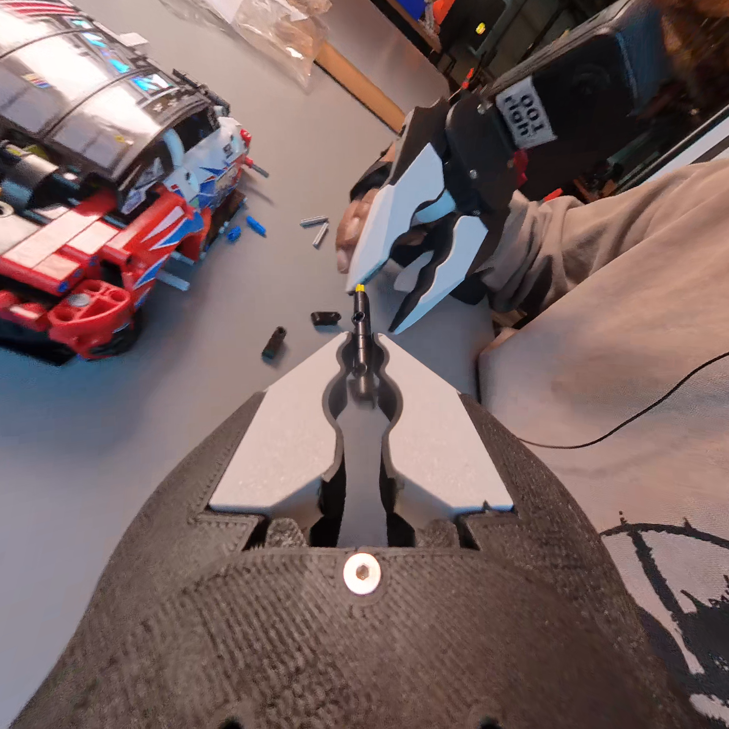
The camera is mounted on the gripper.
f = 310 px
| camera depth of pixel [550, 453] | 9in |
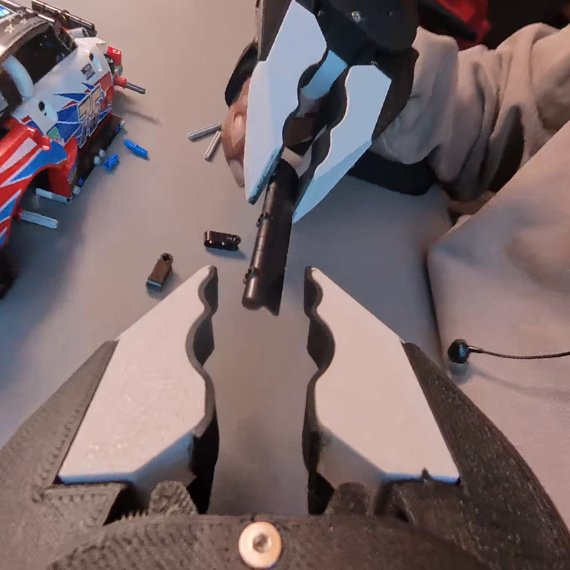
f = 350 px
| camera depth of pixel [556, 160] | 10in |
